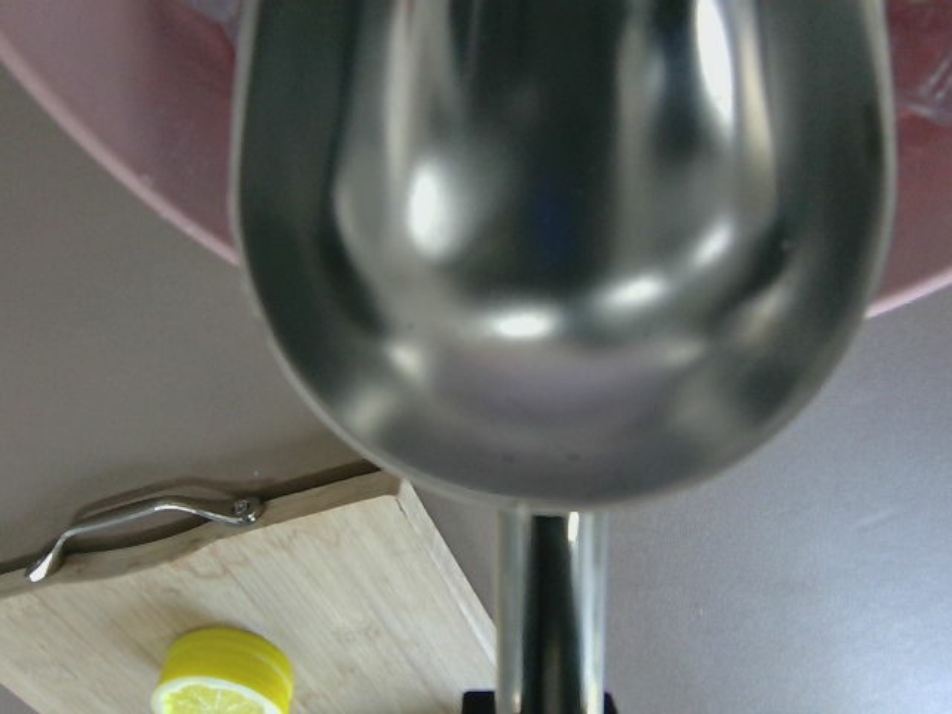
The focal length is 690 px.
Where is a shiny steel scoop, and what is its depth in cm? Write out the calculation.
Pixel: (563, 244)
Opposite edges: (244, 256), (882, 256)
Apparent size = 882 - 244 = 638 px
Physical size: about 11.0 cm
Distance from the camera = focal length * physical size / apparent size = 690 * 11.0 / 638 = 11.9 cm
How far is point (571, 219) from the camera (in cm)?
11.9
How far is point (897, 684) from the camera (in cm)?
34.5
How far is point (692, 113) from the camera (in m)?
0.12
